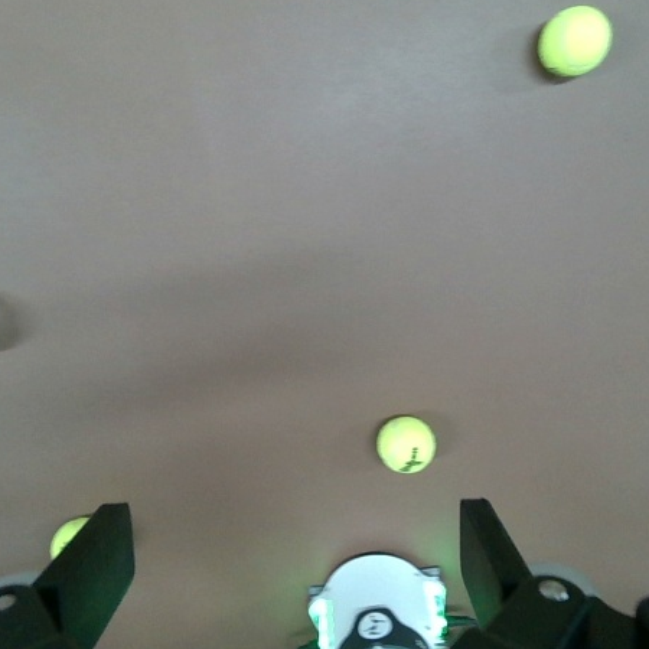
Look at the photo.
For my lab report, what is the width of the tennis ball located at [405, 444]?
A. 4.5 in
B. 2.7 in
B
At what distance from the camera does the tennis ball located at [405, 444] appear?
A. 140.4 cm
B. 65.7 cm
B
